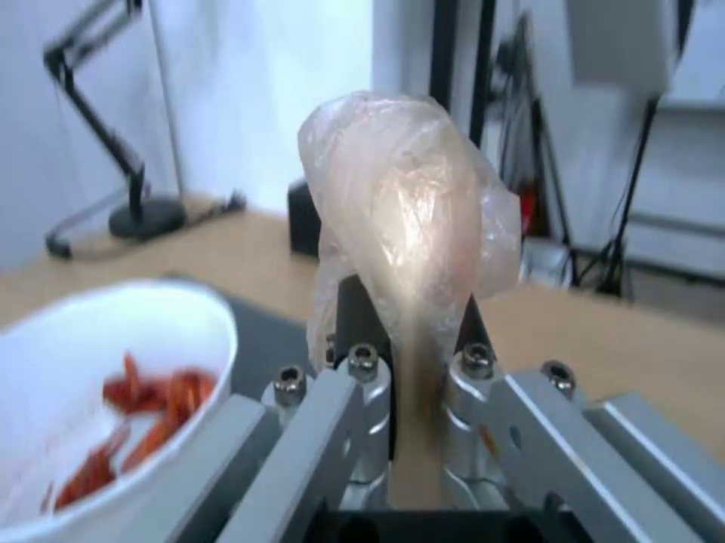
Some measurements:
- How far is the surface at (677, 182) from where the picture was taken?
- Roughly 89.3 inches.
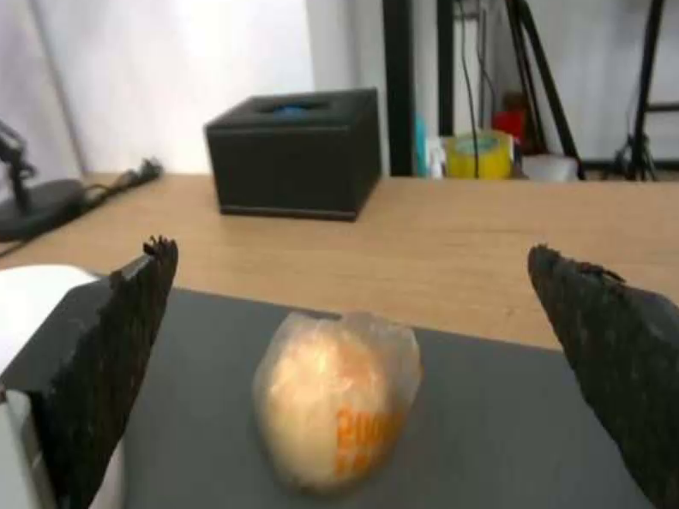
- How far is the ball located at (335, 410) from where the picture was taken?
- Roughly 8.8 inches.
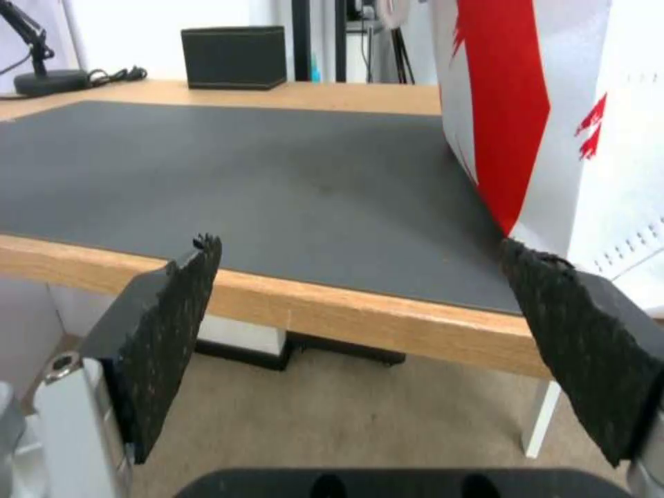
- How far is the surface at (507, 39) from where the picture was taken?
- Roughly 7.6 inches.
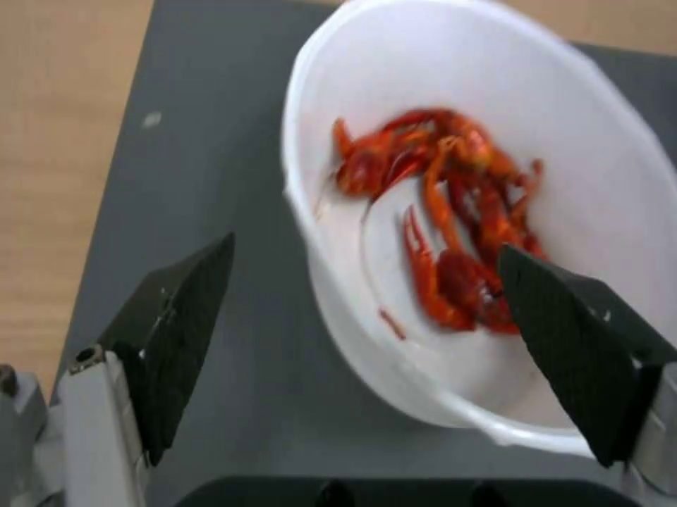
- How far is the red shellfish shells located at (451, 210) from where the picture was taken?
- Roughly 11.0 inches.
